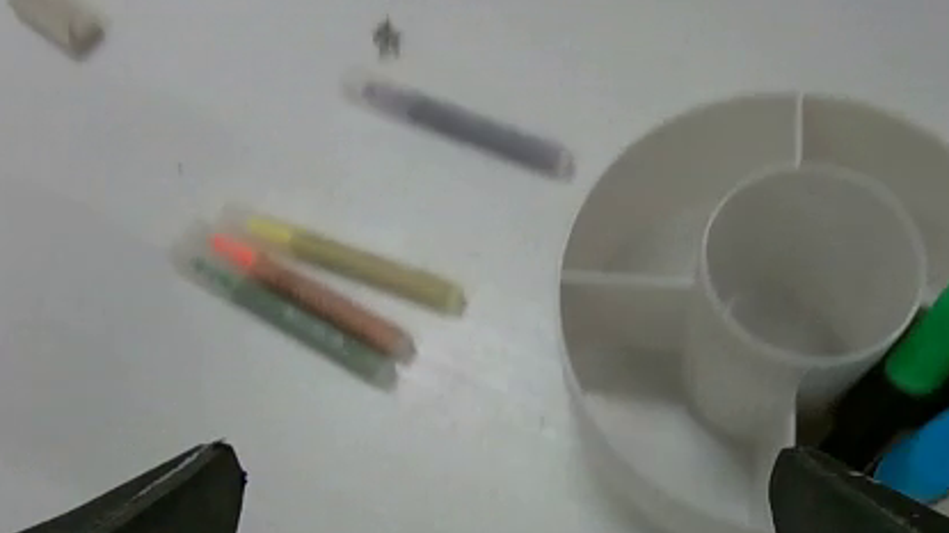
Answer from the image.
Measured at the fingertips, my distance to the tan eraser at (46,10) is 42.9 centimeters.
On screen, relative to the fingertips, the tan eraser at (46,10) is higher.
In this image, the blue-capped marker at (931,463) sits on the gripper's right.
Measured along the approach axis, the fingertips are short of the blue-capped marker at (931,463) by 4.9 centimeters.
